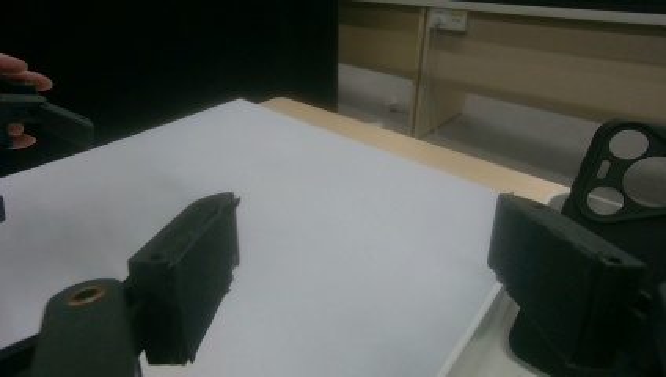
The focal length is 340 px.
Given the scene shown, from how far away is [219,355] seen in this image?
9.28 inches

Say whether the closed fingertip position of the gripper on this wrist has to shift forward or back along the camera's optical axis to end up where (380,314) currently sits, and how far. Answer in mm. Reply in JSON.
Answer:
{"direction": "forward", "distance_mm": 147}

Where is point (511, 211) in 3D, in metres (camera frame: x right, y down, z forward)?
(0.046, 0.006, 0.087)

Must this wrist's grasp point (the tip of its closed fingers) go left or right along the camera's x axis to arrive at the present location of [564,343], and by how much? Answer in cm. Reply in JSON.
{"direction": "right", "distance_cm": 3.8}

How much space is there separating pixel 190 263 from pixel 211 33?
58.07 inches

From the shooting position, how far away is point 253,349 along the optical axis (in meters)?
0.239

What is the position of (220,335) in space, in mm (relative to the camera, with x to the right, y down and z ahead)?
(-82, 107, 249)

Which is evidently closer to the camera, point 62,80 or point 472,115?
point 62,80

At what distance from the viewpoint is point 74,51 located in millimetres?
1022

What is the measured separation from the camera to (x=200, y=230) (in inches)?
2.94

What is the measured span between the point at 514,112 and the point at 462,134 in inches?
20.48

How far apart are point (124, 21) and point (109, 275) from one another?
111.0 cm

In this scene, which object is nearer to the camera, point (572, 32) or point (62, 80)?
point (62, 80)

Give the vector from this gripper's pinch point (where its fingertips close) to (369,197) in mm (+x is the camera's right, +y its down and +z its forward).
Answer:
(33, 3, 278)

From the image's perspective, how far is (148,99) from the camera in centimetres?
123.3

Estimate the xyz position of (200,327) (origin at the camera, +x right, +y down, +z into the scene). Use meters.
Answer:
(-0.029, 0.030, 0.073)

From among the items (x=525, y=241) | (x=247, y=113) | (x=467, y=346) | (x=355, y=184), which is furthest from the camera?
(x=247, y=113)

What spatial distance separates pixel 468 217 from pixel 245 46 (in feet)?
4.555

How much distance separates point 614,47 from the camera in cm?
121.0

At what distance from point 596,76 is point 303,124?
4.301 ft

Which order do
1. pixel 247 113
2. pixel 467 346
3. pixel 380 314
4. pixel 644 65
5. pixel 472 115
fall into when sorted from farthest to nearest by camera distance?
1. pixel 472 115
2. pixel 644 65
3. pixel 247 113
4. pixel 380 314
5. pixel 467 346

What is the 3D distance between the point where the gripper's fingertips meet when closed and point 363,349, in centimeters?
16.3

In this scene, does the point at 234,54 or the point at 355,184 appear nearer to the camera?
the point at 355,184

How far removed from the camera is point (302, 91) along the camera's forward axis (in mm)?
1666

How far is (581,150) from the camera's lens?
5.876ft

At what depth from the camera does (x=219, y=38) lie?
1.362 metres

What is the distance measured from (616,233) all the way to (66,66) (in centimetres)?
133.1
